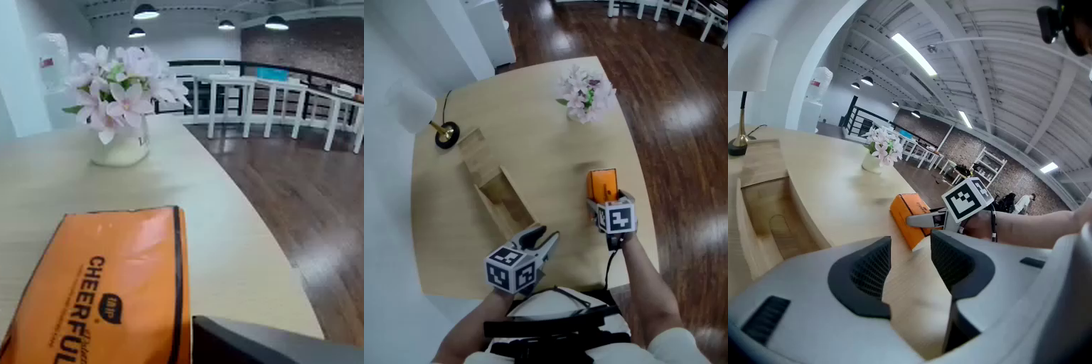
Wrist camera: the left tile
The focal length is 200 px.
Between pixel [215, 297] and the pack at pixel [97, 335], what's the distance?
0.11 m.

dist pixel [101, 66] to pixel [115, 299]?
0.32 m.

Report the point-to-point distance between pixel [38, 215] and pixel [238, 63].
3.53 m.

